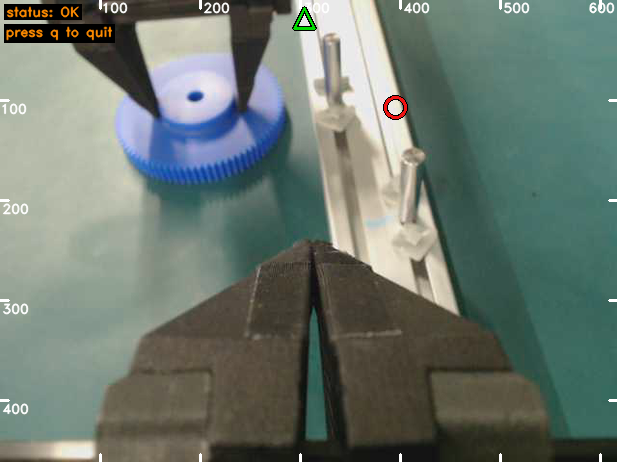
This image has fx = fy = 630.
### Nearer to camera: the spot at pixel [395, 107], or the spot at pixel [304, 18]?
The spot at pixel [395, 107]

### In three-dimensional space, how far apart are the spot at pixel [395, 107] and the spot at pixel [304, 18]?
144 millimetres

